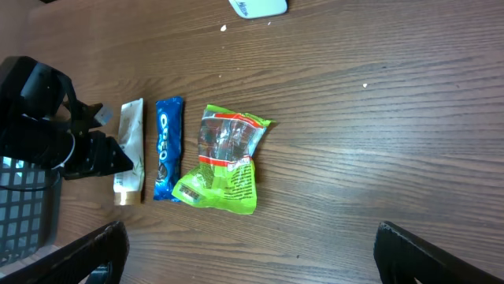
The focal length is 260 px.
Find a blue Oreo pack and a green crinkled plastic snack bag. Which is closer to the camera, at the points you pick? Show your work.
Blue Oreo pack: at (168, 106), depth ≈ 47.6 cm
Green crinkled plastic snack bag: at (217, 185), depth ≈ 39.2 cm
Depths: 39.2 < 47.6
Closer to the camera: green crinkled plastic snack bag
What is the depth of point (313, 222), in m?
0.367
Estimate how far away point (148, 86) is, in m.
0.542
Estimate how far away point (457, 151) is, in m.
0.301
